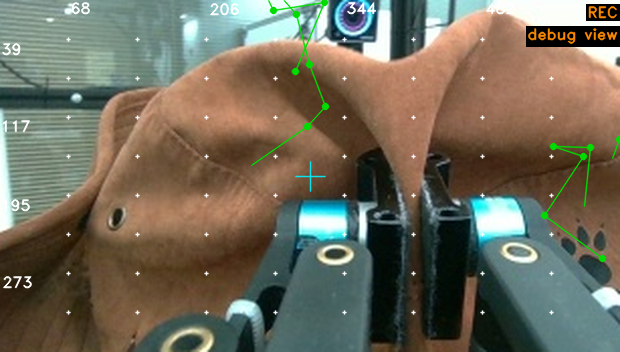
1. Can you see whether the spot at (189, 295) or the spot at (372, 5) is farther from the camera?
spot at (372, 5)
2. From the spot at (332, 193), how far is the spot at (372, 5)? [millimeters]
1105
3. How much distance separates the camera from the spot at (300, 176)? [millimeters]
143
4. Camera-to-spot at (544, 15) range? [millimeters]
3105
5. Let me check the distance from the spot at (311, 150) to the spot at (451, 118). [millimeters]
45
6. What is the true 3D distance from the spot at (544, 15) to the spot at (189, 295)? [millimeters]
3672
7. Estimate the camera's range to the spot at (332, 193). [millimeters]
144
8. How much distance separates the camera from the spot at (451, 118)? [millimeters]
134
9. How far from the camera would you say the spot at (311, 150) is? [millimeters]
141
